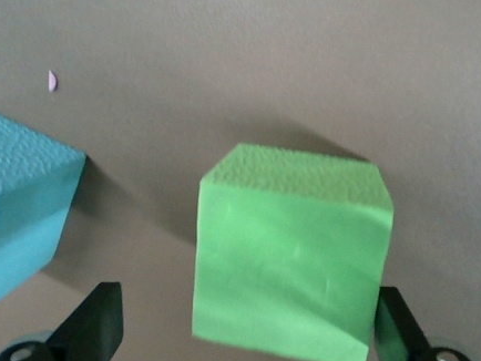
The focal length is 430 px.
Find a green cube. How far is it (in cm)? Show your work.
Position in the image: (293, 257)
Edges: (196, 237), (383, 271)
Size in pixels = √((383 - 196)² + (271 - 237)²) = 190 px
Physical size ≈ 5.9 cm
Depth = focal length × physical size / size in pixels = 430 × 5.9 / 190 = 13.4 cm
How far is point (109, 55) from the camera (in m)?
0.189
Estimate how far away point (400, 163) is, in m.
0.187
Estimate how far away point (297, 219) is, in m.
0.131
